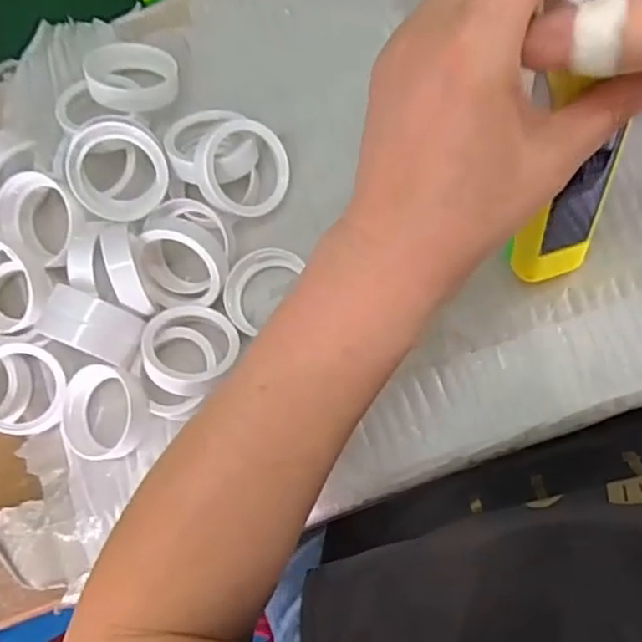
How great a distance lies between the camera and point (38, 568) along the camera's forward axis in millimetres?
390

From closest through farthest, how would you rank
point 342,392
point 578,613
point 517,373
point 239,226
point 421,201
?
1. point 578,613
2. point 421,201
3. point 342,392
4. point 517,373
5. point 239,226

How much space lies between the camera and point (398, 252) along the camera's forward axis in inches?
9.84

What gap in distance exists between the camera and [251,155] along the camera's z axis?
409 millimetres

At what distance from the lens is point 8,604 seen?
38.8 centimetres

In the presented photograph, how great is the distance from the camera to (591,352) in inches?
14.23

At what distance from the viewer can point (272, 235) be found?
419mm

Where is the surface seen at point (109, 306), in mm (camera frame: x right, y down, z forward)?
(-112, -6, 374)

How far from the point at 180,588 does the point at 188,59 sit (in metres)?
0.321

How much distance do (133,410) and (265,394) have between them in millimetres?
139

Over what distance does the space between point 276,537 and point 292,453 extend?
38 mm

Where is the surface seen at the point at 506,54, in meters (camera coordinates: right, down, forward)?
(0.060, -0.084, 0.222)

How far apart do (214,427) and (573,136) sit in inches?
7.04

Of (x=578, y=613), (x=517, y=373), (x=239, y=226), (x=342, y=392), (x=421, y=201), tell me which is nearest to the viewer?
(x=578, y=613)

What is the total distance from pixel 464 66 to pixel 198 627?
0.752 ft

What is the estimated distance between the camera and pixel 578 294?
367mm

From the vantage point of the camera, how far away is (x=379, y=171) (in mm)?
253

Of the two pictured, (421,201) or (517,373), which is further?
(517,373)

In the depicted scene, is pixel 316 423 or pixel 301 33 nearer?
pixel 316 423

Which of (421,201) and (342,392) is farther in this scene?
(342,392)

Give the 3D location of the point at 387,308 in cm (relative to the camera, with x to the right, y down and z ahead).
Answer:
(2.6, -0.4, 25.6)

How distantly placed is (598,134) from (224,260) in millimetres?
212

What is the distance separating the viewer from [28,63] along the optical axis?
1.504ft
